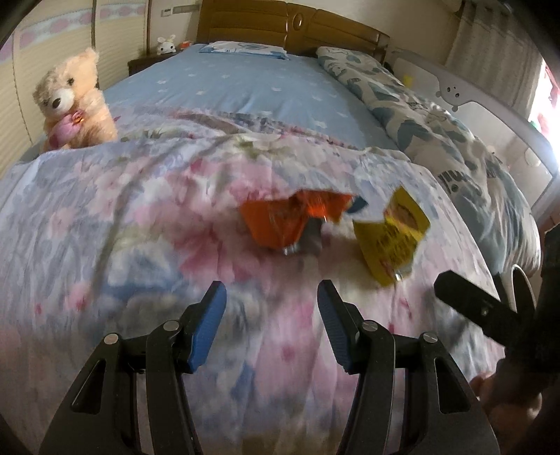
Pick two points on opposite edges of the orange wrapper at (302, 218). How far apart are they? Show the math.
Physical span ≈ 7.0 cm
Edge pixels: (248, 229), (346, 211)
Apparent span = √((346 - 248)² + (229 - 211)²) = 100 px
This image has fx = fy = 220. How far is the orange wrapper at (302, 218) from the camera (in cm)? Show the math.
Distance = focal length · physical span / apparent span = 220 · 7.0 / 100 = 15.4 cm
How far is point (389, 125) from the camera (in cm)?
57.5
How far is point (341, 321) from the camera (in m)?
0.080
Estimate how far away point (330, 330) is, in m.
0.091
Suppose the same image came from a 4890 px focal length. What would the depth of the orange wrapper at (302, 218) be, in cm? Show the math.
Distance = focal length · physical span / apparent span = 4890 · 7.0 / 100 = 342.3 cm
